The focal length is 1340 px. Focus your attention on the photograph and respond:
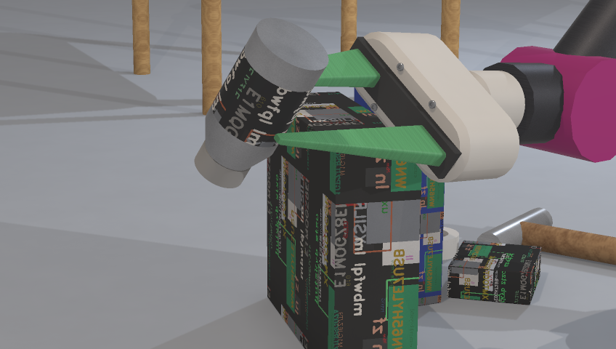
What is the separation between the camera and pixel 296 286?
1032 millimetres

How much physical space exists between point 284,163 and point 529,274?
23.0 cm

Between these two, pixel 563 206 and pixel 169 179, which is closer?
pixel 563 206

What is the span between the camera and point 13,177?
154.1cm

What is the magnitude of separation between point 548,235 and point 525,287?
0.481 feet

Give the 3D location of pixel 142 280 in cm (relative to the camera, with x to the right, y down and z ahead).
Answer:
(-14.6, 9.3, 117.7)

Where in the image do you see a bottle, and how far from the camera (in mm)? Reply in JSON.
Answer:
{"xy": [258, 99], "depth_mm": 705}

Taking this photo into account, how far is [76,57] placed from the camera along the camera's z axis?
8.003 feet

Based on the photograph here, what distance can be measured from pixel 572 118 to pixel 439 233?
24.7 centimetres

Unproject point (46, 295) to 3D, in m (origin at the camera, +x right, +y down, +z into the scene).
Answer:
(-0.221, 0.102, 1.135)

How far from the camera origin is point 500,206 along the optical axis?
4.687 feet

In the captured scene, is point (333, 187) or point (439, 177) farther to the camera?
point (333, 187)

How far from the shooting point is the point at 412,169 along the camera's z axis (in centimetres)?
91.8

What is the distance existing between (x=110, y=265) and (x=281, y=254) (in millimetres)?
217

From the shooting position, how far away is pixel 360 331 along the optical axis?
36.83 inches

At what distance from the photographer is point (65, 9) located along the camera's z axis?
315.6 centimetres

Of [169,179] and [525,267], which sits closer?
[525,267]

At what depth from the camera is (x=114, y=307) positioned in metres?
1.106
